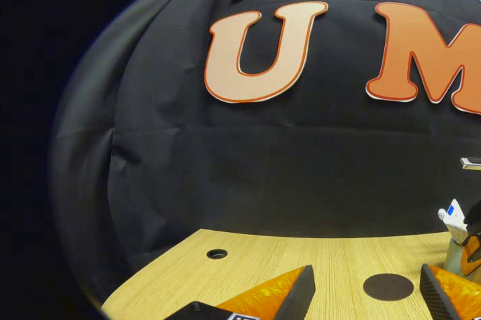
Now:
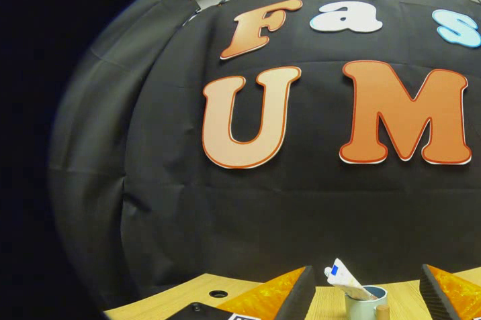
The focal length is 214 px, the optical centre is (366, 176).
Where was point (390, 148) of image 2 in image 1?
[421, 88]
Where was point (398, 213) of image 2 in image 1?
[421, 159]
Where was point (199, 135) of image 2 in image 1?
[201, 71]
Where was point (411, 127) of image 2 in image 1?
[443, 71]
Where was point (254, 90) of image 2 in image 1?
[272, 23]
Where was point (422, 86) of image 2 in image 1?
[457, 35]
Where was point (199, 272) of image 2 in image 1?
[194, 227]
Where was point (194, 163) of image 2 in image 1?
[193, 103]
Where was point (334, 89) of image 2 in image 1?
[364, 25]
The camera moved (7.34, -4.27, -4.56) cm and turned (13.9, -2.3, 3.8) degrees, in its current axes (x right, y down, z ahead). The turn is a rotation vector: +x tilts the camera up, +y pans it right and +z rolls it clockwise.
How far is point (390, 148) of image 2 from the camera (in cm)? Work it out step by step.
Match in image 1: (421, 88)
Lens distortion: too large to triangulate
Depth by eye ≈ 54.0 cm
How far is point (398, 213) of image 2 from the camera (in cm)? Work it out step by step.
Match in image 1: (421, 159)
Lens distortion: too large to triangulate
Depth by eye ≈ 55.5 cm
